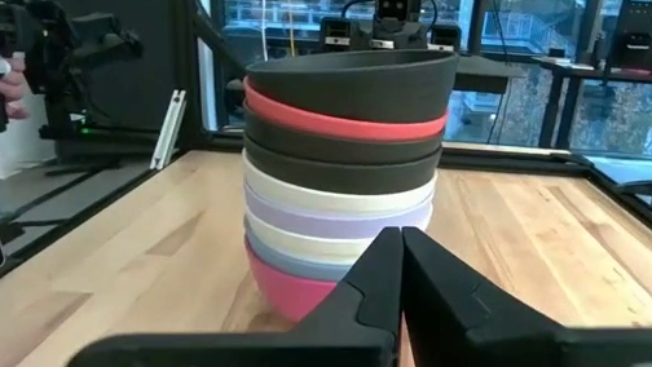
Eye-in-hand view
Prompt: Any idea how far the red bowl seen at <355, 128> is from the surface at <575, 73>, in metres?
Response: 2.443 metres

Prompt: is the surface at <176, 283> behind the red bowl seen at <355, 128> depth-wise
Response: Yes

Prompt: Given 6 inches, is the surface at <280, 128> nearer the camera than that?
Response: No

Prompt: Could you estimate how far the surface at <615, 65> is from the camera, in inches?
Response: 80.6 inches

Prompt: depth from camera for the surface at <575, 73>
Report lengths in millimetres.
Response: 2188 millimetres

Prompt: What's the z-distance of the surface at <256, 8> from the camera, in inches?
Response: 142.5 inches

